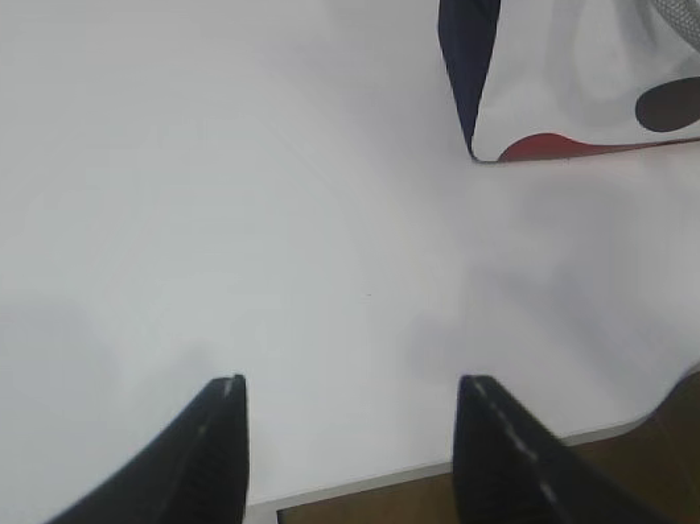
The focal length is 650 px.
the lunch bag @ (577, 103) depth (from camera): 37.4 cm.
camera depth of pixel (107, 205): 41.8 cm.
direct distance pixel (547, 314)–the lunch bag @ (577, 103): 12.2 cm.
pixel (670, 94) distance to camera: 37.0 cm.
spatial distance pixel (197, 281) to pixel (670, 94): 29.1 cm.
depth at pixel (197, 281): 38.1 cm.
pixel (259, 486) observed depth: 30.8 cm.
